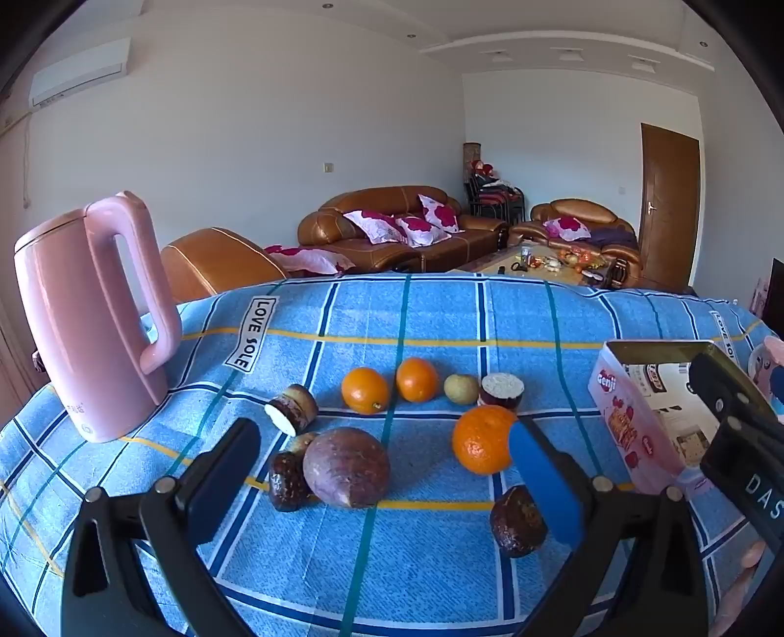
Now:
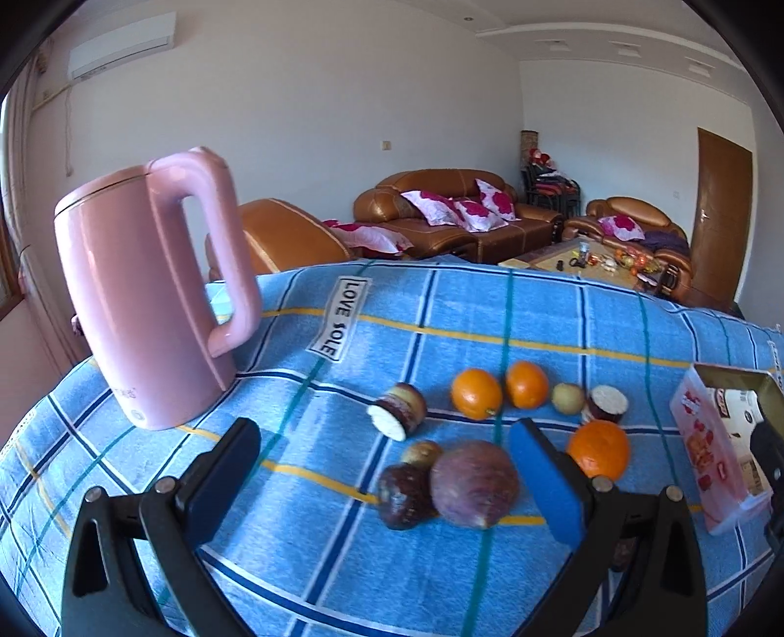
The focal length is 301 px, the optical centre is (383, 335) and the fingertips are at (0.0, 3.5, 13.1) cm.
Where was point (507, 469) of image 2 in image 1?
[367, 451]
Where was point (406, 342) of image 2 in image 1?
[307, 350]
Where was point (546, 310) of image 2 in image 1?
[442, 309]
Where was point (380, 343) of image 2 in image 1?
[284, 353]
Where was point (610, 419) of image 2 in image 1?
[501, 403]
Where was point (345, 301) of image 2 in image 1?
[256, 318]
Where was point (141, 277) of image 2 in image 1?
[84, 307]
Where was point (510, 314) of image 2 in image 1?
[405, 316]
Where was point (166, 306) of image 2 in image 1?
[105, 331]
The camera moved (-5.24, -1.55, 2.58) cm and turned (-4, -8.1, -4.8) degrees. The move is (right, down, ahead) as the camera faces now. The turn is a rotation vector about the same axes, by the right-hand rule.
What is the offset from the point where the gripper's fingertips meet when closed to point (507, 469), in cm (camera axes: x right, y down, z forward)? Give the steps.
Match in image 1: (367, 451)
Lens distortion: too large to triangulate
Depth: about 12.8 cm
Right of the camera: about 6.1 cm
Down from the camera: about 6.6 cm
From the fingertips = (right, down, depth) - fingertips = (6.1, 6.6, 12.8) - (0.0, 3.5, 13.1) = (6.1, 3.1, -0.3) cm
If I closed now, would that point be between the fingertips? no
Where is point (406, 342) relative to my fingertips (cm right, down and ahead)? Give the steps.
Match in image 1: (307, 350)
Lens distortion: small
With the camera's turn undone = (307, 350) rotated by (4, 8.1, 4.8) degrees = (351, 324)
Shift in x = 351 - 406 = -55 px
Pixels from centre = 351 - 383 = -32 px
Depth = (focal length * move right - pixels from centre * move ahead) / shift = (301 * (-5.24) - (-32) * 2.58) / (-55) = (-1577.24 - (-82.56)) / (-55) = -1494.68 / (-55) = 27.2 cm
Right of the camera = (x - centre x) * depth / focal length = (406 - 383) * 27.2 / 301 = 2.1 cm
Down from the camera = (y - centre y) * depth / focal length = (342 - 335) * 27.2 / 301 = 0.6 cm
From the fingertips = (right, down, depth) - fingertips = (2.1, 0.6, 27.2) - (0.0, 3.5, 13.1) = (2.1, -2.9, 14.1) cm
If I closed now, would that point be between the fingertips? no
